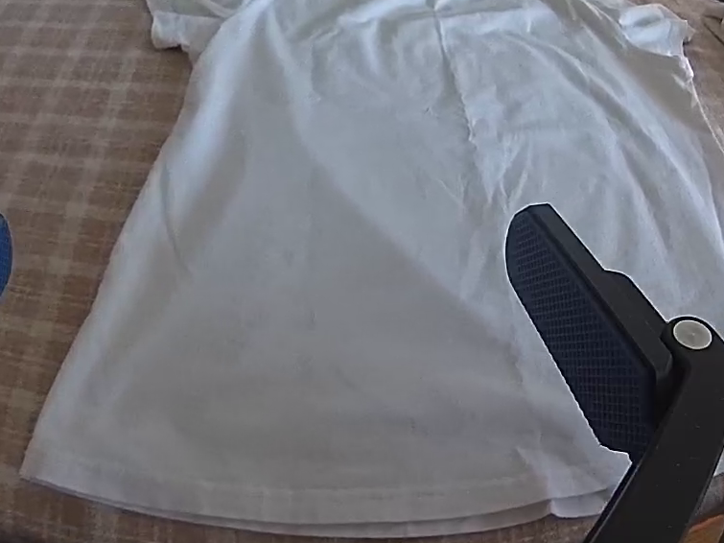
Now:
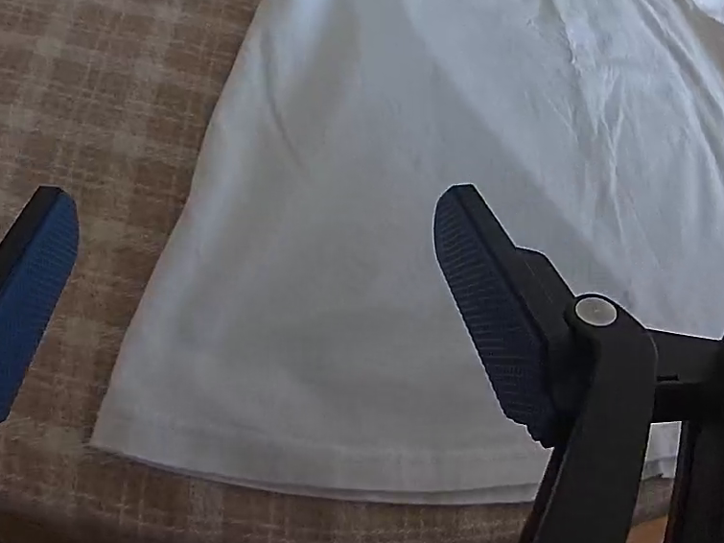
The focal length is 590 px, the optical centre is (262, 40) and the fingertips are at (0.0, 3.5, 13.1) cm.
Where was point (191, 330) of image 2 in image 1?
[94, 394]
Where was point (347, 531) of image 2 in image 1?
out of view
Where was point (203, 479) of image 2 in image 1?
[102, 503]
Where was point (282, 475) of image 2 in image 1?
[160, 502]
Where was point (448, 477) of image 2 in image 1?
[305, 511]
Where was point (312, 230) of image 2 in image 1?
[191, 318]
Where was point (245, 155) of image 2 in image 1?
[141, 266]
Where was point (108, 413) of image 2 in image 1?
[32, 452]
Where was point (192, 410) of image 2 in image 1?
[92, 451]
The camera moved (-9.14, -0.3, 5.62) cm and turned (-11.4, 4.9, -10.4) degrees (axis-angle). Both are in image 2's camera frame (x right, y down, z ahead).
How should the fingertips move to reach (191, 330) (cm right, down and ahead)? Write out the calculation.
Same point in image 1: (94, 394)
Lens distortion: too large to triangulate
Depth ≈ 17.6 cm
Right of the camera ≈ -2.3 cm
Down from the camera ≈ 9.5 cm
Offset = (right, down, depth) - fingertips = (-2.3, 9.5, 17.6) - (0.0, 3.5, 13.1) = (-2.3, 6.0, 4.5) cm
Between the fingers? no
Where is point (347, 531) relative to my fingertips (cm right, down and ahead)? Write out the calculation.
Same point in image 1: out of view, so can't triangulate
Depth ≈ 13.7 cm
Right of the camera ≈ 2.7 cm
Down from the camera ≈ 15.5 cm
Offset = (right, down, depth) - fingertips = (2.7, 15.5, 13.7) - (0.0, 3.5, 13.1) = (2.7, 12.0, 0.6) cm
Between the fingers? no
